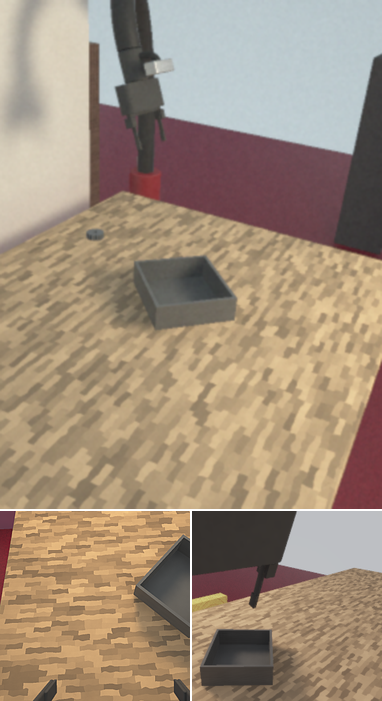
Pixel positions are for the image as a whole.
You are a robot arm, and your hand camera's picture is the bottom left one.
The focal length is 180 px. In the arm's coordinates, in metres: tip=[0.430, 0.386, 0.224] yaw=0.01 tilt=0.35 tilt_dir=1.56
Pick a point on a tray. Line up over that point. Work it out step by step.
Tray: pixel (187, 586)
Spot straight below the gripper: (114, 674)
Gap right in the picture: about 0.164 m
Gap up in the picture: about 0.183 m
Picture right, in the arm's axes = (cos(yaw), sin(yaw)) = (cos(0.01), sin(0.01)) = (1.000, 0.010)
Picture up, in the arm's axes = (-sin(yaw), cos(yaw)) = (-0.010, 1.000)
Move = gap right * picture right + gap up * picture up = 0.164 * (1.000, 0.010) + 0.183 * (-0.010, 1.000) = (0.162, 0.185) m
Target = tip + move = (0.430, 0.386) + (0.162, 0.185) = (0.592, 0.571) m
Length of the move = sqrt(0.162^2 + 0.185^2) = 0.246 m
Lined up before the move (within 0.02 m)? 0.246 >= 0.02, so no
